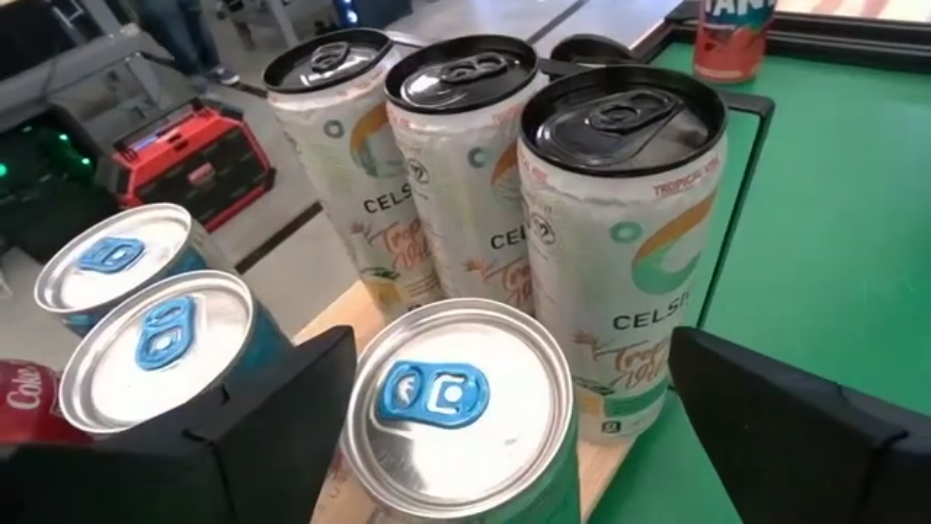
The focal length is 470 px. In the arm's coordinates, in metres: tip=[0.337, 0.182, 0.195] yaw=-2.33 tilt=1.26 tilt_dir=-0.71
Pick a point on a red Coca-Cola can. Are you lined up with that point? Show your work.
Red Coca-Cola can: pixel (34, 422)
Where the gripper would land if lowered vertically: (513, 349)
Gap right in the image ~ -0.148 m
Gap up in the image ~ 0.007 m, ignoring height (the point only appears below the landing spot because of the viewpoint)
Image right, in the arm's axes = (cos(yaw), sin(yaw)) = (cos(-2.33), sin(-2.33)) = (-0.688, -0.725)
Image up, in the arm's axes = (-sin(yaw), cos(yaw)) = (0.725, -0.688)
Move = gap right * image right + gap up * image up = -0.148 * (-0.688, -0.725) + 0.007 * (0.725, -0.688) = (0.107, 0.102) m
Goal = tip + move = (0.337, 0.182) + (0.107, 0.102) = (0.444, 0.284) m
Distance to move = sqrt(0.107**2 + 0.102**2) = 0.148 m
Lined up (within 0.02 m)? 0.148 >= 0.02, so no
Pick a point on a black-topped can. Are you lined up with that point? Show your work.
Black-topped can: pixel (460, 86)
Where the gripper would land if lowered vertically: (513, 349)
Gap right in the image ~ -0.009 m
Gap up in the image ~ 0.087 m
Image right, in the arm's axes = (cos(yaw), sin(yaw)) = (cos(-2.33), sin(-2.33)) = (-0.688, -0.725)
Image up, in the arm's axes = (-sin(yaw), cos(yaw)) = (0.725, -0.688)
Move = gap right * image right + gap up * image up = -0.009 * (-0.688, -0.725) + 0.087 * (0.725, -0.688) = (0.069, -0.053) m
Goal = tip + move = (0.337, 0.182) + (0.069, -0.053) = (0.406, 0.129) m
Distance to move = sqrt(0.069**2 + (-0.053)**2) = 0.087 m
Lined up (within 0.02 m)? 0.087 >= 0.02, so no
